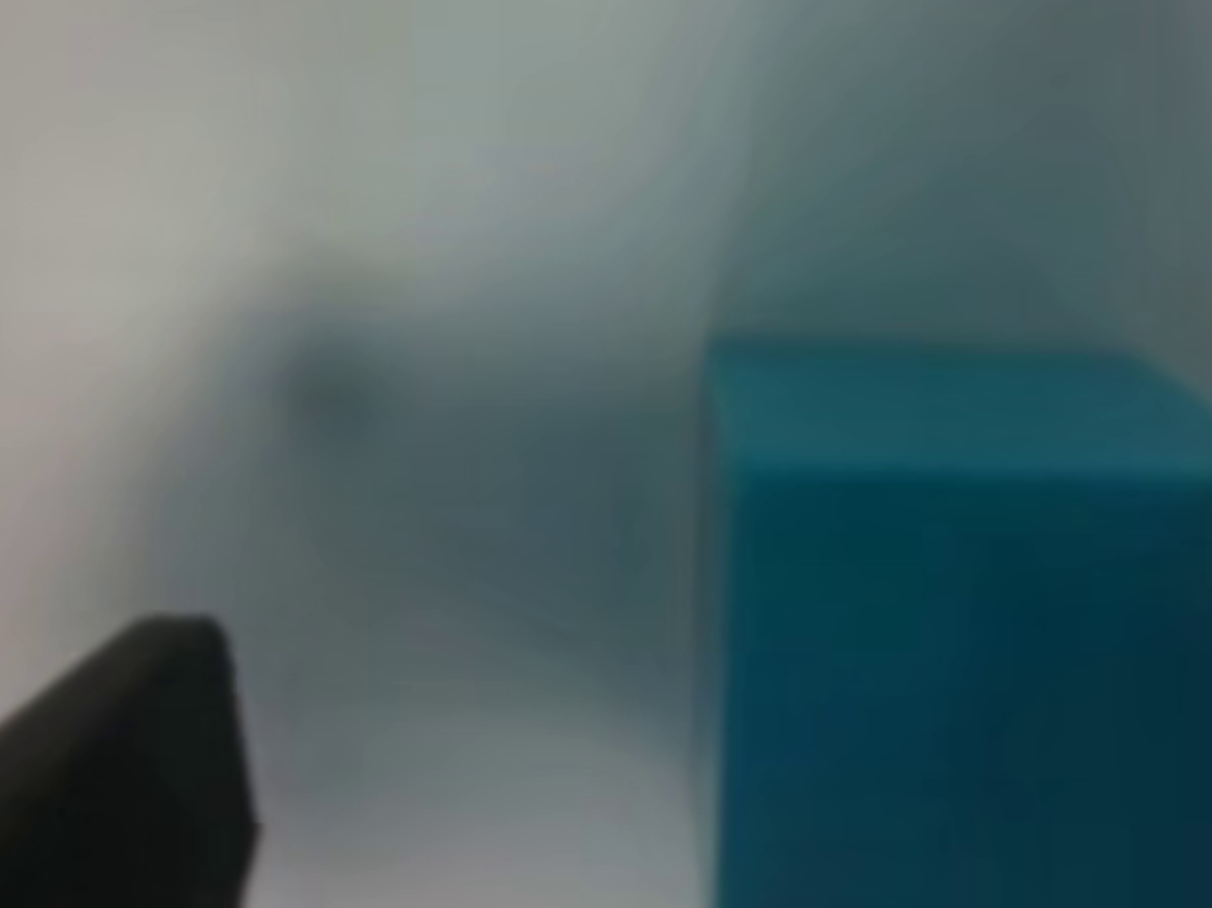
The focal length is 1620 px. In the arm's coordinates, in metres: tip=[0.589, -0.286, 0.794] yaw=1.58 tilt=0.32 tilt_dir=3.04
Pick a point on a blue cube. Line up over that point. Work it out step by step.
Blue cube: pixel (1002, 613)
Spot straight below the gripper: (790, 675)
Gap right in the picture ≈ 0.013 m
Gap up in the picture ≈ 0.007 m
Picture right, in the arm's axes = (cos(yaw), sin(yaw)) = (cos(1.58), sin(1.58)) = (-0.009, 1.000)
Picture up, in the arm's axes = (-sin(yaw), cos(yaw)) = (-1.000, -0.009)
Move = gap right × picture right + gap up × picture up = 0.013 × (-0.009, 1.000) + 0.007 × (-1.000, -0.009) = (-0.007, 0.013) m
Goal = tip + move = (0.589, -0.286) + (-0.007, 0.013) = (0.582, -0.273) m
Length of the move = √((-0.007)² + 0.013²) = 0.015 m
Already lined up (within 0.02 m)? 0.015 < 0.02, so yes
